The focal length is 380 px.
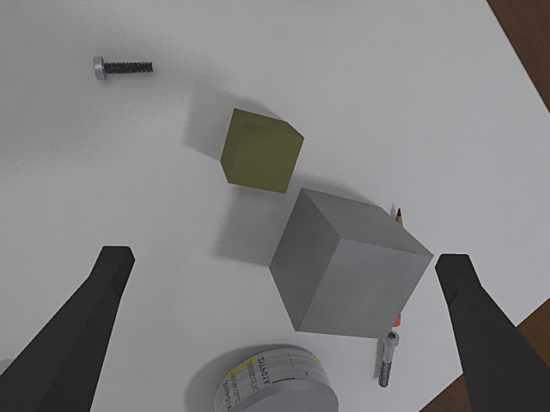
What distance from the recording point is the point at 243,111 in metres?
0.190

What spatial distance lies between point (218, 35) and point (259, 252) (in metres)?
0.122

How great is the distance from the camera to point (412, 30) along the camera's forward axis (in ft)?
0.643

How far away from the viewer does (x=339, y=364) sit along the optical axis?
0.300 metres

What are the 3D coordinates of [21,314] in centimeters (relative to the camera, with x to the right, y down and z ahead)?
(-13.9, 5.9, 21.1)

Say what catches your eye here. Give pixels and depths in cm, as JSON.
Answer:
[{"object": "can", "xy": [277, 384], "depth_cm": 24.3}, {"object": "bolt", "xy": [119, 68], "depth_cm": 16.4}, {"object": "cube", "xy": [345, 266], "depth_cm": 18.0}]

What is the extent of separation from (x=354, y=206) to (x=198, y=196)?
8.8 cm

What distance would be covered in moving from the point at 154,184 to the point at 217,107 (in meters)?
0.051

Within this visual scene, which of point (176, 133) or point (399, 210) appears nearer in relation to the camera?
point (176, 133)

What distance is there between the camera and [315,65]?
19.1 centimetres

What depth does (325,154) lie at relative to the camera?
8.46 inches

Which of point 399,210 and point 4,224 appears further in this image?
point 399,210

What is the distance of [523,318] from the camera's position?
33.6cm

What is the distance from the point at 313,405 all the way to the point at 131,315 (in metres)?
0.133

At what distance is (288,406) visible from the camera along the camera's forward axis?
250 millimetres

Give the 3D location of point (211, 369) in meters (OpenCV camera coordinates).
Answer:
(-0.044, 0.113, 0.267)

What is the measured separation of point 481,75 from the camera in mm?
217
